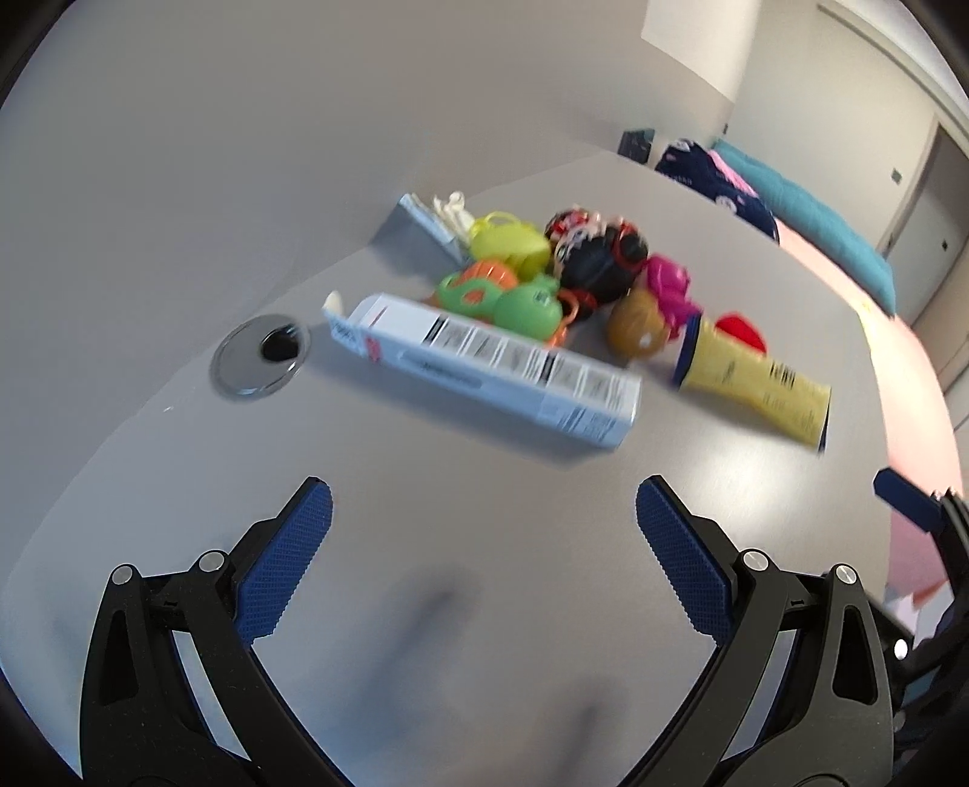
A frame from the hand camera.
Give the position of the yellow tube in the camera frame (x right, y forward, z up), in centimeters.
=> (13.7, 18.6, 1.3)
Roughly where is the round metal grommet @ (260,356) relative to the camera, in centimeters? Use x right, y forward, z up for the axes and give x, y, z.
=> (-12.8, 18.4, 1.7)
